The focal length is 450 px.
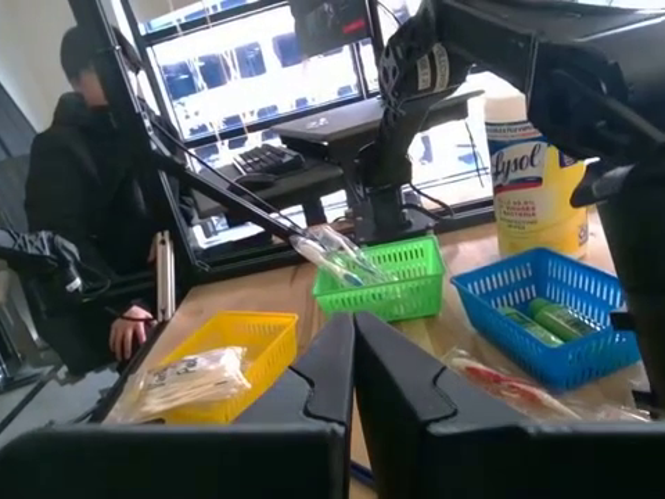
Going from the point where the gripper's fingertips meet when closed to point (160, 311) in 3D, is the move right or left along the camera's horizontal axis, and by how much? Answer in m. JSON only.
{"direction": "left", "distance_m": 0.272}

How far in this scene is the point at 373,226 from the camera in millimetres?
768

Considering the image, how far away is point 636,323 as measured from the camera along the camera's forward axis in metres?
0.225

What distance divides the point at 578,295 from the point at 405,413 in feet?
1.438

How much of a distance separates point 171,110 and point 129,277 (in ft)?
9.451

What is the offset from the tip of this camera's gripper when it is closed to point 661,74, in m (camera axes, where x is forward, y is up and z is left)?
(0.091, 0.095, -0.137)

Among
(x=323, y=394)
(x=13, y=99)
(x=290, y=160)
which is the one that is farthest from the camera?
(x=13, y=99)

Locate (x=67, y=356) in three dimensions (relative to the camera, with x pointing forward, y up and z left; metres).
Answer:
(1.339, -0.330, 0.814)

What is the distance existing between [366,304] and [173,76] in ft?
10.809

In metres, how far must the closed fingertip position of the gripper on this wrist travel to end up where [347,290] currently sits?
0.400

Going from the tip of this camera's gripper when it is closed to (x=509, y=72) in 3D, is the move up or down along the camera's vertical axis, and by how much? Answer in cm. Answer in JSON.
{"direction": "up", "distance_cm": 12.7}

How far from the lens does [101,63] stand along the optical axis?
0.635 metres

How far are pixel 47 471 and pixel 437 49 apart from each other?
42.7cm

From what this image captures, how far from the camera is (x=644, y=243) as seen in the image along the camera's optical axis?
8.06 inches

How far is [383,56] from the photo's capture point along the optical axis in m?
0.446

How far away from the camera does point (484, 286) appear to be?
477 millimetres

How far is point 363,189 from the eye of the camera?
72.7 cm

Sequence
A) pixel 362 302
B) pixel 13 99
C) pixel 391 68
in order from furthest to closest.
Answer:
pixel 13 99, pixel 362 302, pixel 391 68

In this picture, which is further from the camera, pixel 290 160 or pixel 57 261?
pixel 290 160

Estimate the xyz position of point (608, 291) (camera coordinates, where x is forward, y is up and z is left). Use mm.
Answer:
(406, -37, -244)

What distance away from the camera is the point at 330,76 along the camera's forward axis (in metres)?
3.357

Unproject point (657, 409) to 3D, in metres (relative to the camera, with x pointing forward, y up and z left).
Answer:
(0.233, -0.081, -0.165)

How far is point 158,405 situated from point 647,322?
1.096 feet

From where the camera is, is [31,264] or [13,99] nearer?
[31,264]

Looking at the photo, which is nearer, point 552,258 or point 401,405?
point 401,405

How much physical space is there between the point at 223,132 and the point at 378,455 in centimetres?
356.8

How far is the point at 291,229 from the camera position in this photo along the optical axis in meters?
0.745
